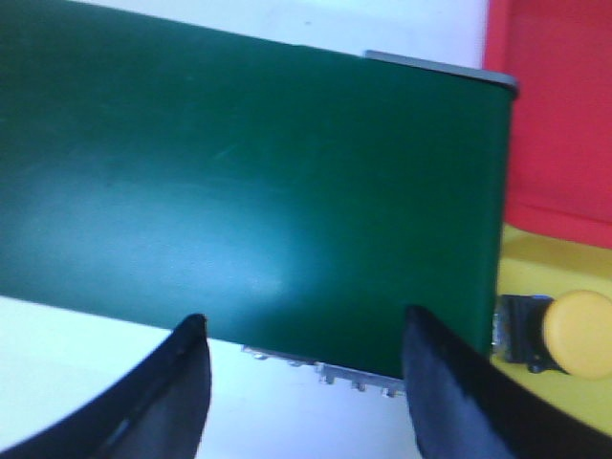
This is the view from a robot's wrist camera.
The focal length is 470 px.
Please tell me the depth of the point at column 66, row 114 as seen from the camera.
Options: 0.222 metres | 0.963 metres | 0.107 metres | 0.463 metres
0.222 metres
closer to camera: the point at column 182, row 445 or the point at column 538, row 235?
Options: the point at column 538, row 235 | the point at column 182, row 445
the point at column 182, row 445
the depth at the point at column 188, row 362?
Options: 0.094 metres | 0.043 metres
0.094 metres
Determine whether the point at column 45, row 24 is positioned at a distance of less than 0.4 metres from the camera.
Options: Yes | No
Yes
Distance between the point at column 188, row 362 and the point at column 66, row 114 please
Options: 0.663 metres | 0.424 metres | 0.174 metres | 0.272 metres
0.174 metres
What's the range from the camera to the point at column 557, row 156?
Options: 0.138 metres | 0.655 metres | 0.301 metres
0.301 metres
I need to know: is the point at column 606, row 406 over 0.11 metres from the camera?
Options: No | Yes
Yes
